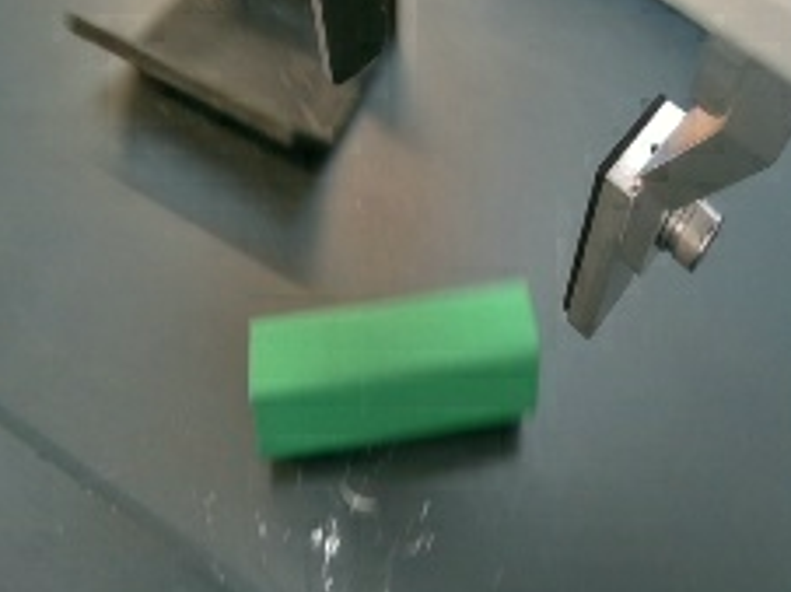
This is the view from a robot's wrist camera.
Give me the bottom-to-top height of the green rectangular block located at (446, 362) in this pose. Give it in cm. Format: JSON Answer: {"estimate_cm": 3.7}
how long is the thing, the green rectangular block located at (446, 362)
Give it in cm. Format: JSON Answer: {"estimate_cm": 9.9}
